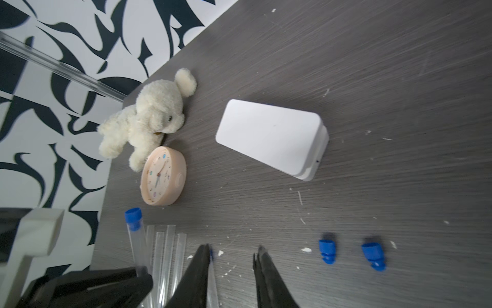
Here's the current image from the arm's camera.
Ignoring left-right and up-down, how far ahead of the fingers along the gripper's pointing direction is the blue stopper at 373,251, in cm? 4.6cm.
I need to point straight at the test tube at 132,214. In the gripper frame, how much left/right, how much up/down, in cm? Left by 11.3cm, then down by 4.6cm.
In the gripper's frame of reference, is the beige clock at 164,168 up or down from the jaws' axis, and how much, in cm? Down by 10.6cm.
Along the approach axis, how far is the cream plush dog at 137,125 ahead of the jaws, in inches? 10.7in.
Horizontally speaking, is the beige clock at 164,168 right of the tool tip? No.
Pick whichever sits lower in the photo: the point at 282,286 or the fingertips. The point at 282,286.
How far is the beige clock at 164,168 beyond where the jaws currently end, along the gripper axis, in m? 0.263m.
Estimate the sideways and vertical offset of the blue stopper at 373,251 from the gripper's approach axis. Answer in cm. Right by 12.8cm, then down by 6.1cm.
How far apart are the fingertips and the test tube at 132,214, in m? 0.143m.
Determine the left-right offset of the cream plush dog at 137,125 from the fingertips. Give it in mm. Left by 205mm.
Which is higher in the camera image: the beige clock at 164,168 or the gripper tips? The beige clock at 164,168.
